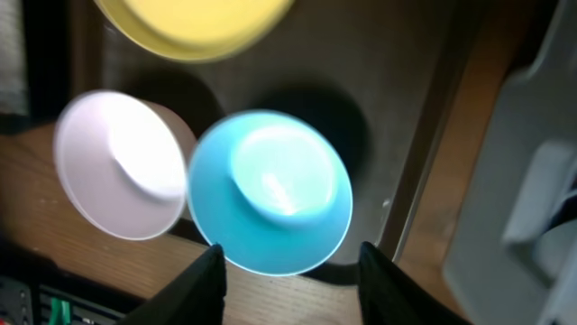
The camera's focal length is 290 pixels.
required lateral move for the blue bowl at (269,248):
left
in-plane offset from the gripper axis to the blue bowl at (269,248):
left: 1.3 centimeters, down: 7.9 centimeters
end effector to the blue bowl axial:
10.0 centimeters
